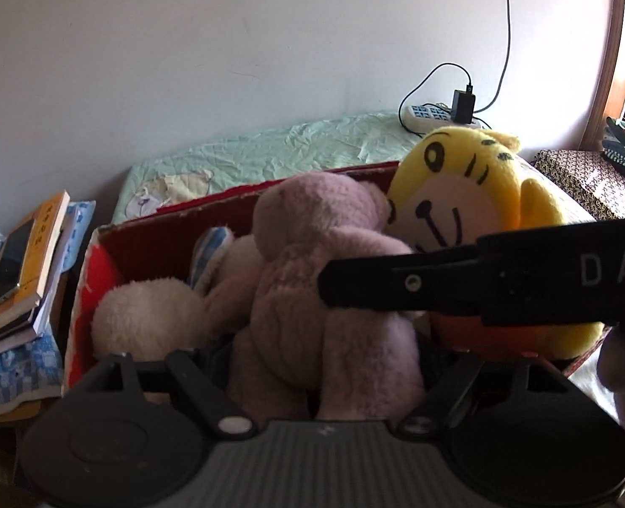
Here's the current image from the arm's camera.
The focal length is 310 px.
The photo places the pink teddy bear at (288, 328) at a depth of 102mm.
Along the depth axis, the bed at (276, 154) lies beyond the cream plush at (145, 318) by 393mm.
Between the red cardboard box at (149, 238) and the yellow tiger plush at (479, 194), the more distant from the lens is the red cardboard box.
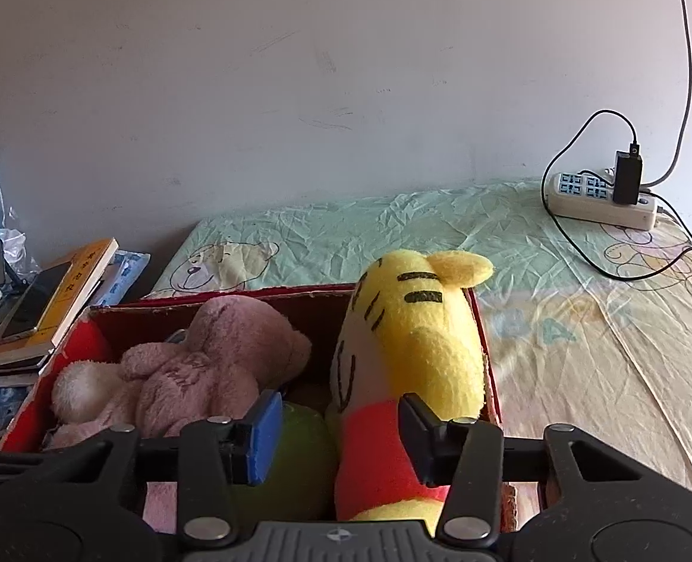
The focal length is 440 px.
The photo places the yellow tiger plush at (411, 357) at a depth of 175mm.
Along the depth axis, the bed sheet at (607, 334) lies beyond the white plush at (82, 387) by 151mm.
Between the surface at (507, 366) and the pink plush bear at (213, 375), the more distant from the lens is the surface at (507, 366).
